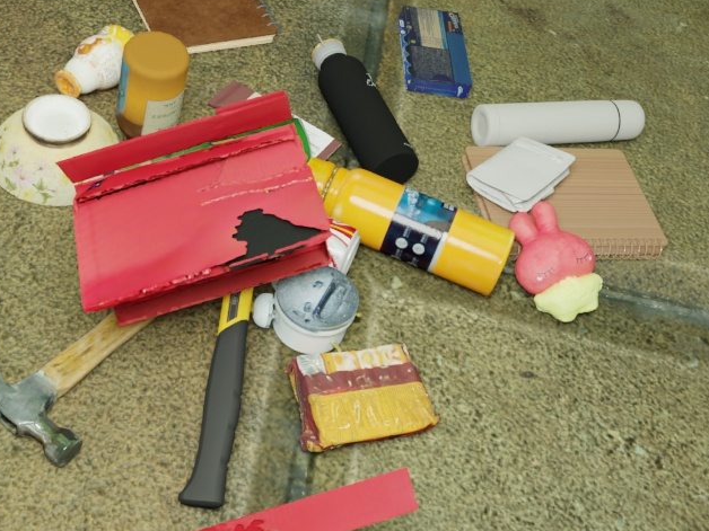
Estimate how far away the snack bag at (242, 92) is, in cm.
122.2
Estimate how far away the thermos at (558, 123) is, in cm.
129.2
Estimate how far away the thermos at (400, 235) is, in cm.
111.9
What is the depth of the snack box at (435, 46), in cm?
136.1
